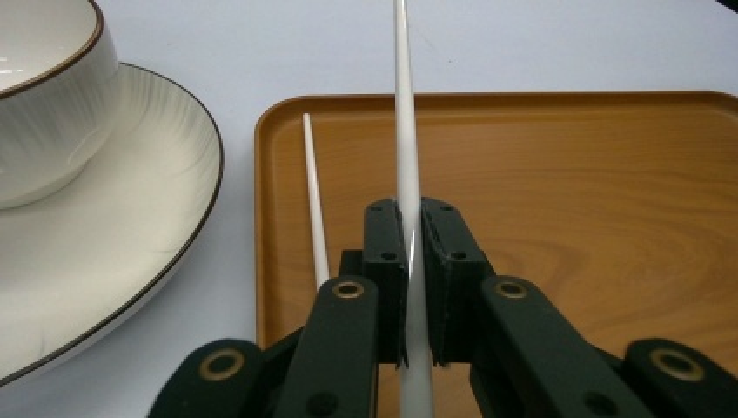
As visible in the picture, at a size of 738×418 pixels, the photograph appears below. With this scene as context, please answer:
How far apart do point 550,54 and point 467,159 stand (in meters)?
0.18

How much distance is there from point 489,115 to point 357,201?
0.407 ft

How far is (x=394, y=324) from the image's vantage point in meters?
0.08

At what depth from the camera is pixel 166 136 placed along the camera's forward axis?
0.20 meters

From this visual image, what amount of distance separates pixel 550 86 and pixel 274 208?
0.24 m

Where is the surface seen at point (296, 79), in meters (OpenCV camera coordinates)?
(-0.051, -0.091, 0.263)

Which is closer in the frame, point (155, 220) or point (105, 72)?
point (105, 72)

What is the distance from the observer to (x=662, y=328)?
0.17 m

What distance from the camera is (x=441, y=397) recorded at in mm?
135

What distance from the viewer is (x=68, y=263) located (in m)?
0.15

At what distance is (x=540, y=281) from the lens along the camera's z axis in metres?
0.18

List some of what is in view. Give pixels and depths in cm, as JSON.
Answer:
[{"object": "tray", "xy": [566, 190], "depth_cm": 22.0}, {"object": "white chopstick", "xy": [406, 157], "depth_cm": 12.0}]

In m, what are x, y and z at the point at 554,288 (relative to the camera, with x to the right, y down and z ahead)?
(0.087, 0.037, 0.176)

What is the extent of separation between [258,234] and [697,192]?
0.859 ft

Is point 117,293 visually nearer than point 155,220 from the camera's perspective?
Yes

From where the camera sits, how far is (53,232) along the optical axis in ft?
0.52

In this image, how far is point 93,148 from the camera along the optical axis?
0.502ft

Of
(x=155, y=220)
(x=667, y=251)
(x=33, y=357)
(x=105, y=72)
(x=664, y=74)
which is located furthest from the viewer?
(x=664, y=74)
